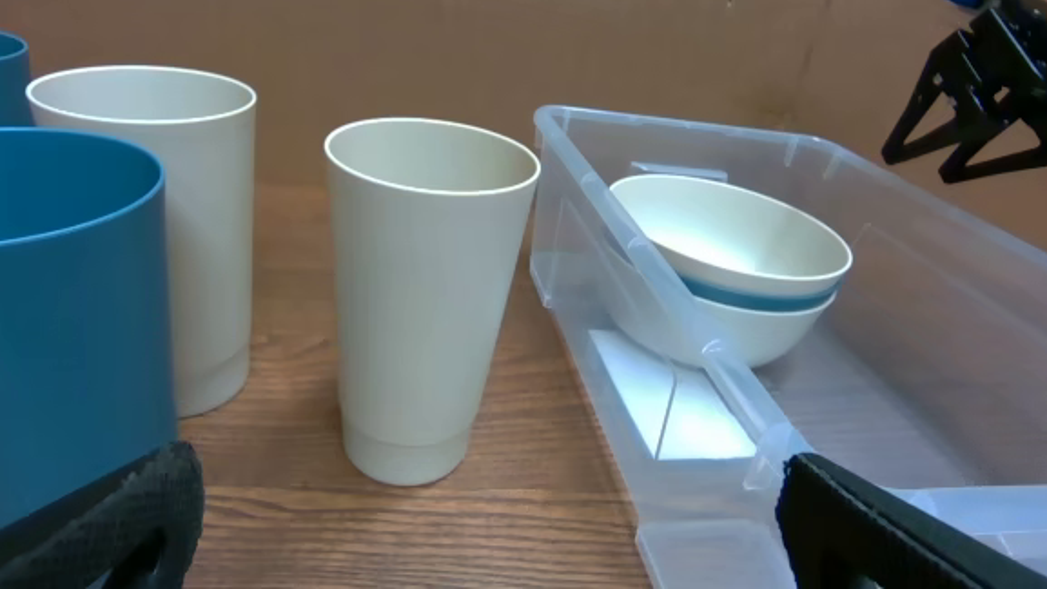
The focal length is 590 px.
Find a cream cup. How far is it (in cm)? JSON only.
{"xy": [427, 290], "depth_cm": 23.2}
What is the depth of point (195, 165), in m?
0.252
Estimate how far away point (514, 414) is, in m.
0.357
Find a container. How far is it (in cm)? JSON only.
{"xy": [732, 381], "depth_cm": 19.8}
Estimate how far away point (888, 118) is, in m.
0.622
